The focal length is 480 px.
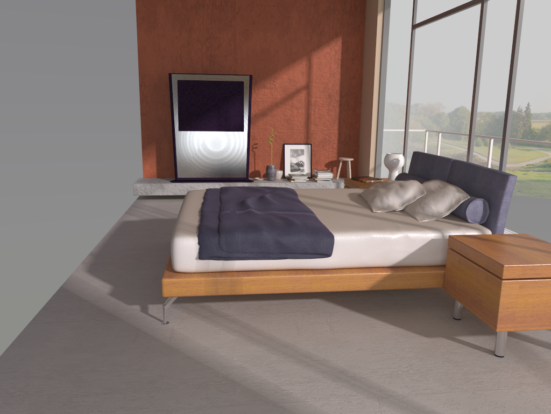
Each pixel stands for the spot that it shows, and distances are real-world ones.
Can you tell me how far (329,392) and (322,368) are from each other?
0.22 metres

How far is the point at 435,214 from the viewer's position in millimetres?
3570

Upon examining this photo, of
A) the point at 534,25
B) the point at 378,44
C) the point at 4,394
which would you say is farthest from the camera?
the point at 534,25

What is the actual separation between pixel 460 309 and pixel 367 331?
0.68 m

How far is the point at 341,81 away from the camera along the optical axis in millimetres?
7608

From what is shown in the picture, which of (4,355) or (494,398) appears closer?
(494,398)

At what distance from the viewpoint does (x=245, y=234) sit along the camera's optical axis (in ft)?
10.1

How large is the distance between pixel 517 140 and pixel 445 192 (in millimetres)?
2023

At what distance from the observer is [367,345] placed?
9.30ft

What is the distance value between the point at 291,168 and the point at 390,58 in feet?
59.7

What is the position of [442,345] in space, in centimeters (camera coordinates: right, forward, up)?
(100, 285, -83)

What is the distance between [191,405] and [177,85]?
5.50 m

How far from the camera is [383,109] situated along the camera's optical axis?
282 inches

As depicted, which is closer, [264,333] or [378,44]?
[264,333]

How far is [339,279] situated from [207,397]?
1226 millimetres

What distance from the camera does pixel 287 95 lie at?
7.55 metres

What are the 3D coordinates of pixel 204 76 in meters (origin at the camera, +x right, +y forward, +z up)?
(-1.03, 6.96, 1.90)

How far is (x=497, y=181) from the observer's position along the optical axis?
3.45m

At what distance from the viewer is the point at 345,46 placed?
24.6ft

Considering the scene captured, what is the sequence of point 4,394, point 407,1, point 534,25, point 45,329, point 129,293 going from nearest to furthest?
point 4,394 → point 45,329 → point 129,293 → point 534,25 → point 407,1

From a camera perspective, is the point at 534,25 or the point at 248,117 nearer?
the point at 248,117

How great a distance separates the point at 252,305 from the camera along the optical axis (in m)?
3.39

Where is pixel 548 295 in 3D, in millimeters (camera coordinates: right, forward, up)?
(1505, 2631, -488)
